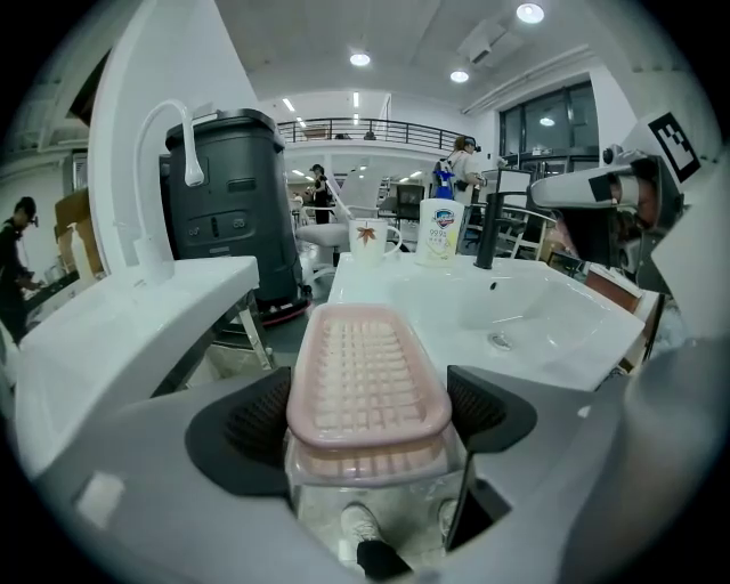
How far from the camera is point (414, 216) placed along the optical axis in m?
2.75

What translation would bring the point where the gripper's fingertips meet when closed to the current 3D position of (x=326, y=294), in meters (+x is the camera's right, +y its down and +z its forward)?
(-0.290, -0.016, 1.062)

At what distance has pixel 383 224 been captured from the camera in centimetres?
30.7

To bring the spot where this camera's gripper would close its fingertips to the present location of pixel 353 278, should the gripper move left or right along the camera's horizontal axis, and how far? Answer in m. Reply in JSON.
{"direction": "left", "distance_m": 0.032}

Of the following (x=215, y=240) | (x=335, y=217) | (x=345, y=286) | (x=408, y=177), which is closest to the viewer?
(x=345, y=286)

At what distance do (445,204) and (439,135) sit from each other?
20.605 ft

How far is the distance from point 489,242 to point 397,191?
2.77m

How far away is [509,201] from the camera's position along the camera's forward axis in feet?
4.79

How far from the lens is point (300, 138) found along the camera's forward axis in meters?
3.95

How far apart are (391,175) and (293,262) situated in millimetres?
5204

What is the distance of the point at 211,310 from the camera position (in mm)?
195

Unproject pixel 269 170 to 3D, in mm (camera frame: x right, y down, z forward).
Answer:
(-425, -518, 601)

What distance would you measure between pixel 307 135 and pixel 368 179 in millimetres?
5113

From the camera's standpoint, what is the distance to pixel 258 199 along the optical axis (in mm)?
603

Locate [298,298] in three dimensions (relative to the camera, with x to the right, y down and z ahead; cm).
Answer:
(-38.6, 4.9, 91.8)

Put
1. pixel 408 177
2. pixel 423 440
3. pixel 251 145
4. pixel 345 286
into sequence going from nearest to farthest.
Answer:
pixel 423 440 < pixel 345 286 < pixel 251 145 < pixel 408 177

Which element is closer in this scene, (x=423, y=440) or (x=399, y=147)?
(x=423, y=440)

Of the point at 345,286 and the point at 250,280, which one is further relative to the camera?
the point at 250,280

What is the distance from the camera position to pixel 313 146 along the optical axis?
3979 mm

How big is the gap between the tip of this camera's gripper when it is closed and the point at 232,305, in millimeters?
269

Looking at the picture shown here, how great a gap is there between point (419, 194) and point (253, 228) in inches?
106.84

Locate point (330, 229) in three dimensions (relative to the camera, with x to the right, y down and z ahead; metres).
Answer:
(-0.215, -0.343, 0.948)

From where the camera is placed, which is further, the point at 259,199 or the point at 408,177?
the point at 408,177

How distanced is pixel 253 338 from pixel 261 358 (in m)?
0.07

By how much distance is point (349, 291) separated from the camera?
0.25 meters

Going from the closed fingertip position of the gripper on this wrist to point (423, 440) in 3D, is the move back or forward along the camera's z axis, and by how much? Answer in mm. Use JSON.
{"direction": "back", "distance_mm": 46}

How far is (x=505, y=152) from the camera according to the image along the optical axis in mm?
3371
